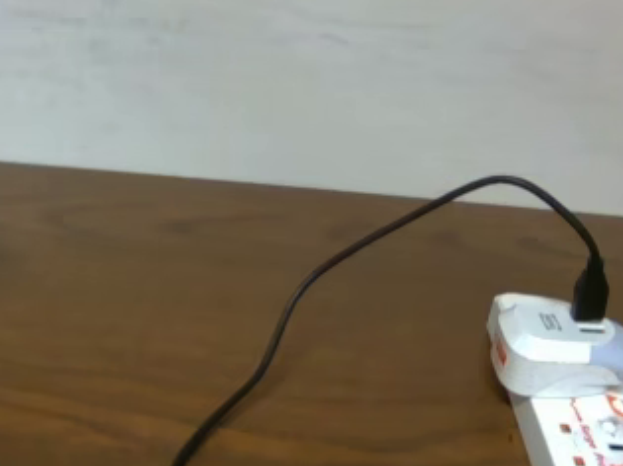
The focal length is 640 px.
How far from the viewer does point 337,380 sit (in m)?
0.37

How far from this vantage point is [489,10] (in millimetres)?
550

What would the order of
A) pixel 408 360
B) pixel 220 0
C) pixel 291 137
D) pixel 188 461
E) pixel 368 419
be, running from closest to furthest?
pixel 188 461
pixel 368 419
pixel 408 360
pixel 220 0
pixel 291 137

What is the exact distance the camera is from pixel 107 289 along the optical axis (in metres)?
0.45

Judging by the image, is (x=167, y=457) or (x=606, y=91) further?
(x=606, y=91)

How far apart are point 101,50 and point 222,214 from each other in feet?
0.61

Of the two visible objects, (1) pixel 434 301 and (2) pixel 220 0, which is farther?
(2) pixel 220 0

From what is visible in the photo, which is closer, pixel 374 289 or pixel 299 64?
pixel 374 289

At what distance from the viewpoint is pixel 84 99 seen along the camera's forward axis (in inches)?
23.85

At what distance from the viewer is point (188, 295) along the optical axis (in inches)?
17.58

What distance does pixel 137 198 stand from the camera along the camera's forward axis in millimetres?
583

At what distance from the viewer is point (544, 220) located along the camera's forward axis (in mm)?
593

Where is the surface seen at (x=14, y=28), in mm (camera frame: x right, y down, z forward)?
(-264, -181, 580)

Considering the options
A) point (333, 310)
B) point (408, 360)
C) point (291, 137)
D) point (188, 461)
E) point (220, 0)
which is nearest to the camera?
point (188, 461)

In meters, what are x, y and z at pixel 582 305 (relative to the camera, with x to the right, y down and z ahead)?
(0.144, 0.039, 0.338)

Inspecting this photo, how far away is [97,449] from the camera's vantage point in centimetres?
31.5

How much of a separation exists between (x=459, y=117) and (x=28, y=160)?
417mm

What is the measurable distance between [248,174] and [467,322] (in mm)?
283

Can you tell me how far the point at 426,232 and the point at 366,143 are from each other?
0.359 ft

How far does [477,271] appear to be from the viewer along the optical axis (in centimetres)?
49.8

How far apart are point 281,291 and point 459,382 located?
5.68 inches

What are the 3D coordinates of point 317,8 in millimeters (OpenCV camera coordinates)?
(5, -190, 558)

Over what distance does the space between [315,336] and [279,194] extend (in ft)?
0.74
